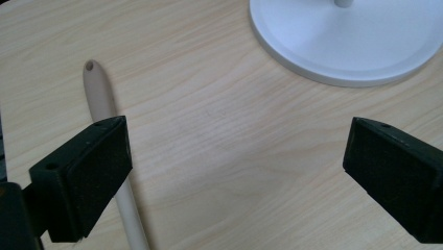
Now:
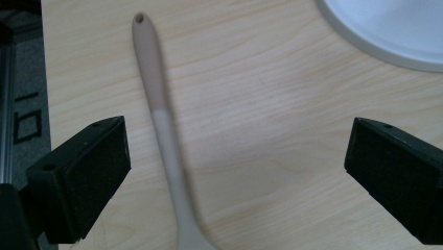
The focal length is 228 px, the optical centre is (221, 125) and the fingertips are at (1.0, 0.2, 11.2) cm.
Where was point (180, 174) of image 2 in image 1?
[135, 213]
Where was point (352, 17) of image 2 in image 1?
[284, 45]
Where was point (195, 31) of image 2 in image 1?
[144, 72]
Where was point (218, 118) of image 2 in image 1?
[170, 153]
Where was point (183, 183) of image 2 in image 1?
[138, 223]
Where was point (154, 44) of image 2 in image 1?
[104, 88]
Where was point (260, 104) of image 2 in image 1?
[208, 135]
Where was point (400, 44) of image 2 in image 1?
[328, 66]
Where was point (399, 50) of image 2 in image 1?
[327, 71]
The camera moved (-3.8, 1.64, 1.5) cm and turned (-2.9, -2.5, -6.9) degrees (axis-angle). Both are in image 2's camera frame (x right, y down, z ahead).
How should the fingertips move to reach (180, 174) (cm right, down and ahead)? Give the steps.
Match in image 1: (135, 213)
Lens distortion: small
Corrected for the turn = (135, 213) rotated by (2.9, 2.5, 6.9) degrees = (139, 189)
Parallax in x = 139 - 180 = -41 px
Pixels from centre = 139 - 221 = -82 px
Depth = (focal length * move right - pixels from centre * move ahead) / parallax = (228 * (-3.8) - (-82) * 1.5) / (-41) = (-866.4 - (-123)) / (-41) = -743.4 / (-41) = 18.1 cm
Right of the camera = (x - centre x) * depth / focal length = (180 - 221) * 18.1 / 228 = -3.3 cm
Down from the camera = (y - centre y) * depth / focal length = (174 - 125) * 18.1 / 228 = 3.9 cm
From the fingertips = (right, down, depth) - fingertips = (-3.3, 3.9, 18.1) - (1.0, 0.2, 11.2) = (-4.3, 3.7, 6.9) cm
Between the fingers? no
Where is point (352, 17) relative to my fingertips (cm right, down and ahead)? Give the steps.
Match in image 1: (284, 45)
Lens distortion: small
Corrected for the turn = (284, 45) rotated by (2.9, 2.5, 6.9) degrees = (306, 40)
Parallax in x = 306 - 352 = -46 px
Pixels from centre = 306 - 221 = 85 px
Depth = (focal length * move right - pixels from centre * move ahead) / parallax = (228 * (-3.8) - 85 * 1.5) / (-46) = (-866.4 - 127.5) / (-46) = -993.9 / (-46) = 21.6 cm
Right of the camera: about 12.6 cm
Down from the camera: about -10.4 cm
From the fingertips = (right, down, depth) - fingertips = (12.6, -10.4, 21.6) - (1.0, 0.2, 11.2) = (11.6, -10.6, 10.4) cm
Between the fingers? no
